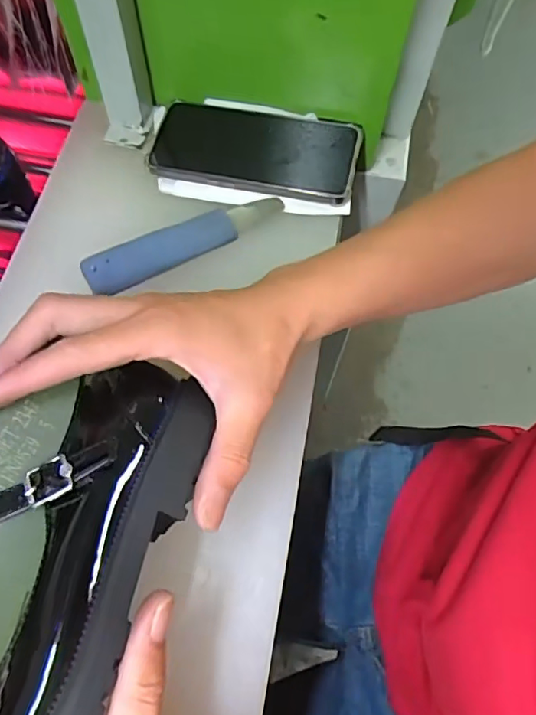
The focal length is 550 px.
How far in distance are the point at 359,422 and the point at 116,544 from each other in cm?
89.2

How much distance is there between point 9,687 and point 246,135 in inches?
16.79

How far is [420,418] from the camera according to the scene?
1.190 meters

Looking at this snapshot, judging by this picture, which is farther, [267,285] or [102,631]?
[267,285]

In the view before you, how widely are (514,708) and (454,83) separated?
150.0 cm

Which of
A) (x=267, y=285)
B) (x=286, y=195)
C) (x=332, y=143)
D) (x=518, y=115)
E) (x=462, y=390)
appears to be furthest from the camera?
(x=518, y=115)

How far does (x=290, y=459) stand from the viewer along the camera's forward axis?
351mm

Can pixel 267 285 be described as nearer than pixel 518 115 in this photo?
Yes

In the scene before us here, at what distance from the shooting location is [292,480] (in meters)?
0.348

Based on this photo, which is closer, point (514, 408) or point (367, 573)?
point (367, 573)

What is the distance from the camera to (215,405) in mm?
289

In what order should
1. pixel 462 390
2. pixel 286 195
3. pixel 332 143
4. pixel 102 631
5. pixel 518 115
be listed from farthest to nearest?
pixel 518 115 → pixel 462 390 → pixel 332 143 → pixel 286 195 → pixel 102 631

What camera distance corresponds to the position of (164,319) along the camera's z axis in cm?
28.3

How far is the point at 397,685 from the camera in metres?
0.397

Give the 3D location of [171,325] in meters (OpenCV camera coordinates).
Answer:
(-0.050, -0.016, 0.283)

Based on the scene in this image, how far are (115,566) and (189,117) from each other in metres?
0.376

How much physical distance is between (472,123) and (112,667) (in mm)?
1671

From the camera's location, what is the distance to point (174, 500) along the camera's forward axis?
0.266 m

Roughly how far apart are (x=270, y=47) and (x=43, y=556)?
0.497 m

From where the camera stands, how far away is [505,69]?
1445 mm

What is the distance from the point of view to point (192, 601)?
31.6 cm

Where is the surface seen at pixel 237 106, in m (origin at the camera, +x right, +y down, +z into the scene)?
(-0.025, -0.209, 0.455)

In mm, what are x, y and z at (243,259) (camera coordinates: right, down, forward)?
(-18, -75, 415)
